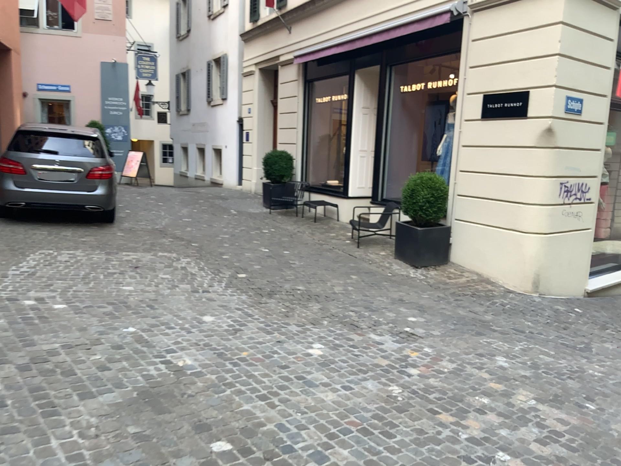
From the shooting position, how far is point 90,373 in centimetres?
316

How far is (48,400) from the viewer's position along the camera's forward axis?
278cm

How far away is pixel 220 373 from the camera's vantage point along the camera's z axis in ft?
11.2

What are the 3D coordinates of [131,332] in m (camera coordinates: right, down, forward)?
(-1.32, 0.75, 3.97)

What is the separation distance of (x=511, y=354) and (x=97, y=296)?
380 cm

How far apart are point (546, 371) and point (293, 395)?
2315 millimetres

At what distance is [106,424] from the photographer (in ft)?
8.54

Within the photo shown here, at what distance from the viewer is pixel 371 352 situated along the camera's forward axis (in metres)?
4.25

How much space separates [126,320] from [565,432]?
3.27 meters

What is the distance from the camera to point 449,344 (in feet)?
15.5

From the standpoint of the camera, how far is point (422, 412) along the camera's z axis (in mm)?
3240

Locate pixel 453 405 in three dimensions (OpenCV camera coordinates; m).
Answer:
(0.97, 1.12, 3.41)

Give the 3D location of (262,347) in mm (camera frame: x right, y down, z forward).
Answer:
(-332, 872, 4008)

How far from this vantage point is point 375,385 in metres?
3.57

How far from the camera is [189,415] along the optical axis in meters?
2.81
